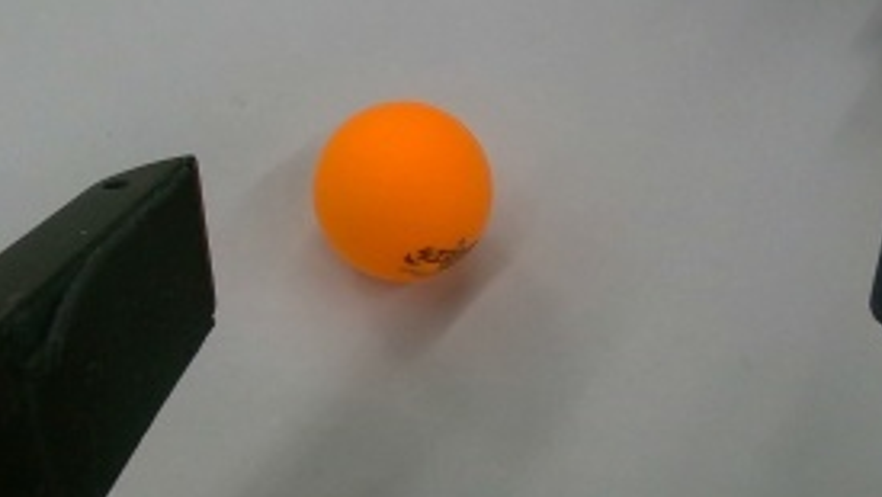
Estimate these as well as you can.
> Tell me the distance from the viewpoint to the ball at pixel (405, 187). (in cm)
around 14.3 centimetres
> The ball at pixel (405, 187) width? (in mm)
around 39 millimetres
